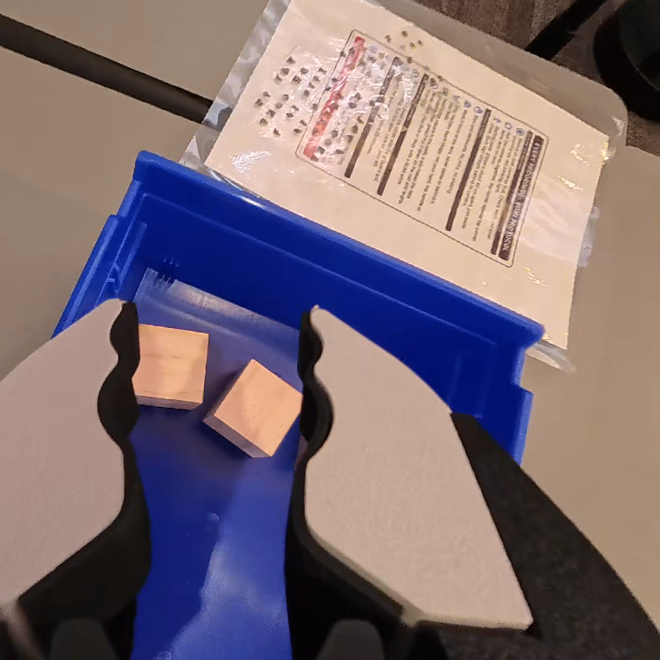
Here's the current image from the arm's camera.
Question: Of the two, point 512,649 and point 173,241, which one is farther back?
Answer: point 173,241

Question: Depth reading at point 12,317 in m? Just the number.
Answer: 0.274

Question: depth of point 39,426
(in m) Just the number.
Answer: 0.078

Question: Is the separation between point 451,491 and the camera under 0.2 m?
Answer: yes

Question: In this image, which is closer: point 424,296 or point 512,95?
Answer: point 424,296

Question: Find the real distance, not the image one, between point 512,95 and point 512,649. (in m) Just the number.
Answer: 0.477

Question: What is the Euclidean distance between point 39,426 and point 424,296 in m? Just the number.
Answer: 0.220

